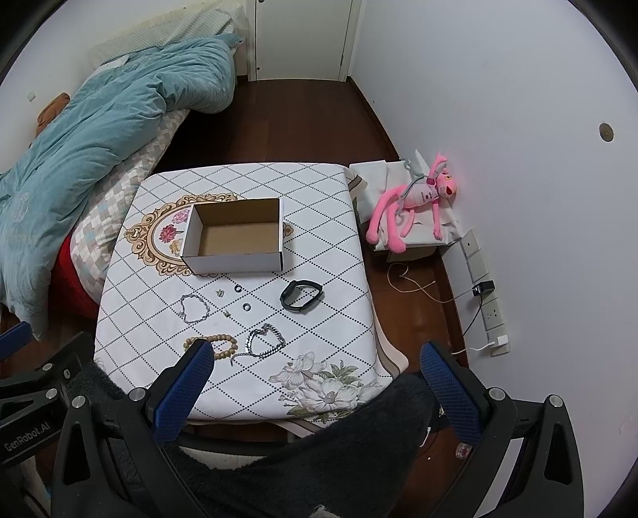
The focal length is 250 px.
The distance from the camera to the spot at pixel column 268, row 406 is 35.4 centimetres.
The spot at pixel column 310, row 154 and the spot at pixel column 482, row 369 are 133.3 centimetres apart.
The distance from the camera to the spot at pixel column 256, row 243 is 48.2 centimetres.
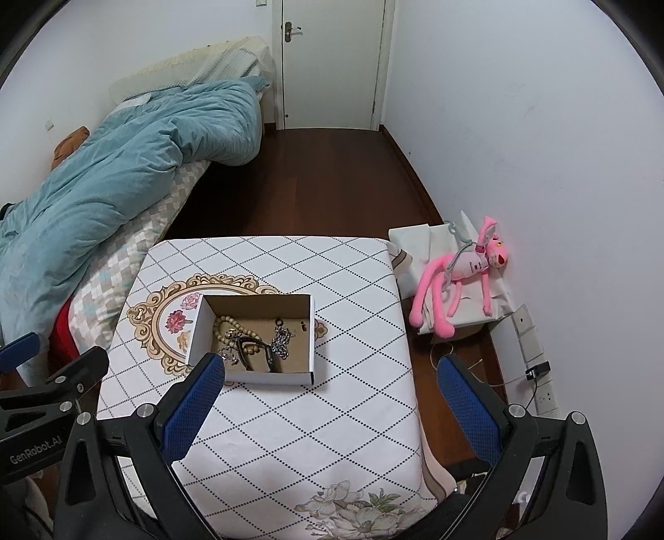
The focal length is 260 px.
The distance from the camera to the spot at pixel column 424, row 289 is 77.1 centimetres.
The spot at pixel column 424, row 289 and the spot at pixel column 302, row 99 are 196.9 centimetres apart.
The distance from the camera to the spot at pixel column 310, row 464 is 29.6 centimetres.
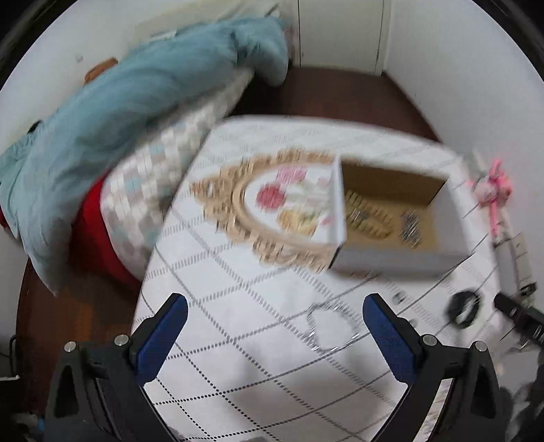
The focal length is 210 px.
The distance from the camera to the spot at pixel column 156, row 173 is 34.3 centimetres.
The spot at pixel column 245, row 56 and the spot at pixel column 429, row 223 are 76.1 centimetres apart.
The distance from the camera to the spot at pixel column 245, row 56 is 59.4 centimetres.
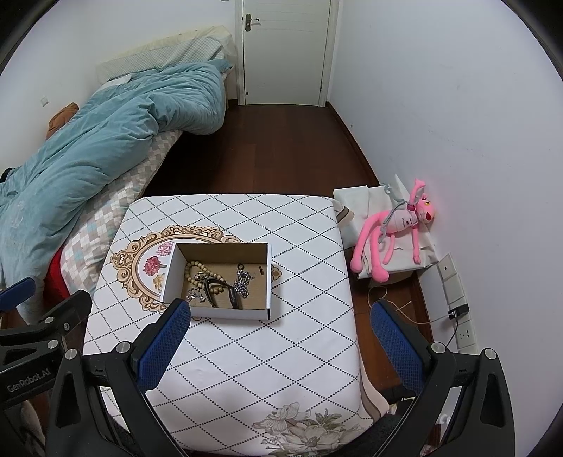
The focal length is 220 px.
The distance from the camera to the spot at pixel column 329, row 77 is 173.6 centimetres.
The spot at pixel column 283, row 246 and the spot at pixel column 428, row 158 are 71.6 centimetres apart.
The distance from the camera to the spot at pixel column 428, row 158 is 67.9 centimetres.
